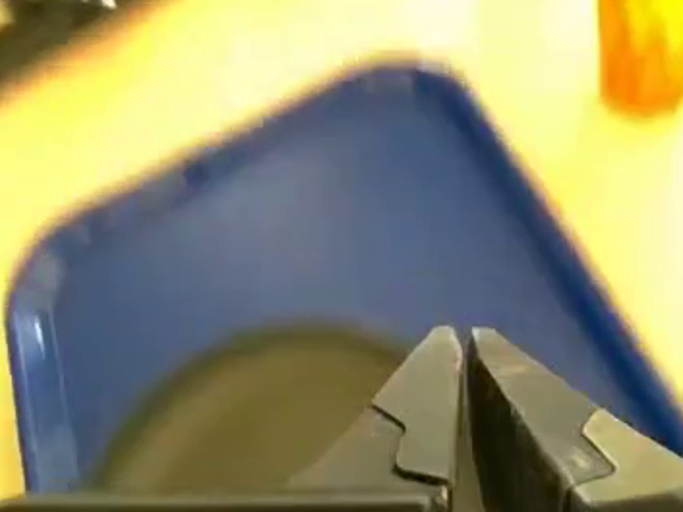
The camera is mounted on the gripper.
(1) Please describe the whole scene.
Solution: A blue tray with raised edges sits on a bright yellowish surface, with a round olive-brown area inside it partly hidden behind a gripper. The gripper's two grey fingers come in from the bottom of the photo. A blurry orange object is at the top right, and something dark is in the top left corner.
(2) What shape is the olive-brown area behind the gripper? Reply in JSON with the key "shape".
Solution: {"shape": "round"}
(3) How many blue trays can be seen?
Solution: There is one blue tray.
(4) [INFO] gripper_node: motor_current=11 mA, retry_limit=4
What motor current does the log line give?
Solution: 11 mA
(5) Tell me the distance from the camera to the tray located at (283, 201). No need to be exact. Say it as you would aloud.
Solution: Forty-seven centimetres
